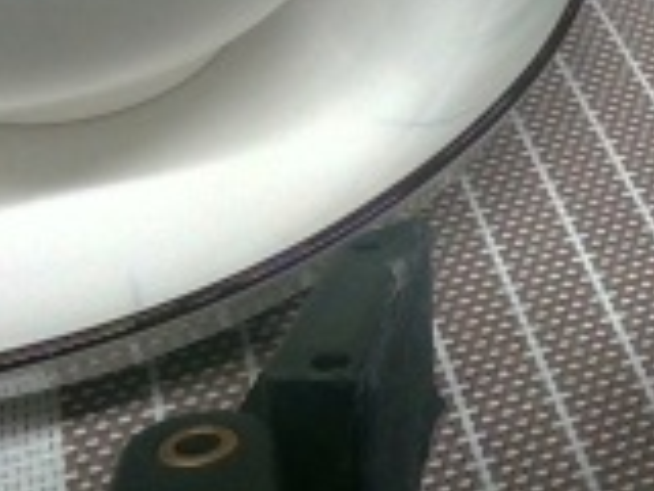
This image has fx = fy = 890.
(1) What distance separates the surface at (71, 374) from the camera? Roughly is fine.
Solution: Relative to the camera, the surface at (71, 374) sits at a depth of 10 centimeters.
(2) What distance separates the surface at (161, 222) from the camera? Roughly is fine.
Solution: Relative to the camera, the surface at (161, 222) sits at a depth of 13 centimeters.
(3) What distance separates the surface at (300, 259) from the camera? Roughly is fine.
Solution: Relative to the camera, the surface at (300, 259) sits at a depth of 9 centimeters.
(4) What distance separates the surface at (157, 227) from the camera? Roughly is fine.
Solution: Relative to the camera, the surface at (157, 227) sits at a depth of 13 centimeters.
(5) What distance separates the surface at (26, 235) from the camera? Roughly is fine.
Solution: Relative to the camera, the surface at (26, 235) sits at a depth of 14 centimeters.
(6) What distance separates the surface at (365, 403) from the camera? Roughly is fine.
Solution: Relative to the camera, the surface at (365, 403) sits at a depth of 7 centimeters.
